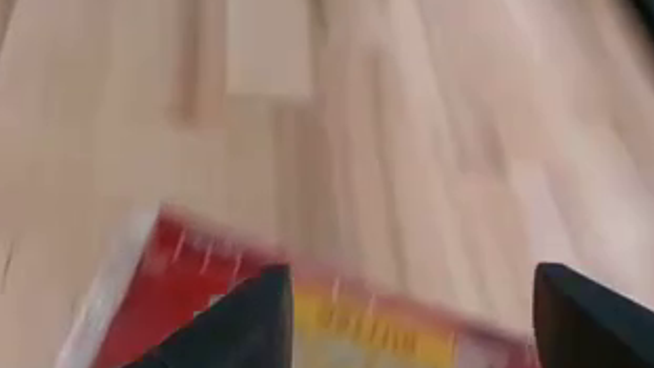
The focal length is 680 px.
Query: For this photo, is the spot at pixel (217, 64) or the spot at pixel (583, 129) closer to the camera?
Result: I'd say the spot at pixel (217, 64).
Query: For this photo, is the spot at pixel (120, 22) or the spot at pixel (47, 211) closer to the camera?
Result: I'd say the spot at pixel (47, 211).
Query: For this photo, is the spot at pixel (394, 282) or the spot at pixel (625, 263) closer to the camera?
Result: I'd say the spot at pixel (394, 282).
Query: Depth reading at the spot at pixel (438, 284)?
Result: That's 27.5 cm.
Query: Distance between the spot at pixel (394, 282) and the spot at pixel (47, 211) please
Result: Roughly 13.0 cm.
